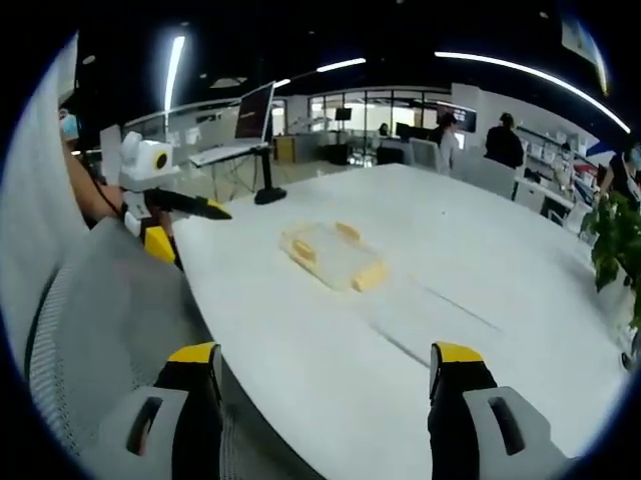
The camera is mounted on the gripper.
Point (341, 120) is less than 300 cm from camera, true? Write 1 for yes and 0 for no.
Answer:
0
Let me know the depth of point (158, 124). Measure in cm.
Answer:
approx. 342.6 cm
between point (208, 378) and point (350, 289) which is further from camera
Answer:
point (350, 289)
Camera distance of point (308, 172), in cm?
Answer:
approx. 409.4 cm
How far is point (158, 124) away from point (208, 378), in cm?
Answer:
approx. 607.3 cm
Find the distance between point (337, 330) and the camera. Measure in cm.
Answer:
approx. 22.8 cm
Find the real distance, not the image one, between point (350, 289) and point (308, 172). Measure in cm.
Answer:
approx. 411.6 cm
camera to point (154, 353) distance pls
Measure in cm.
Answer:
approx. 17.2 cm
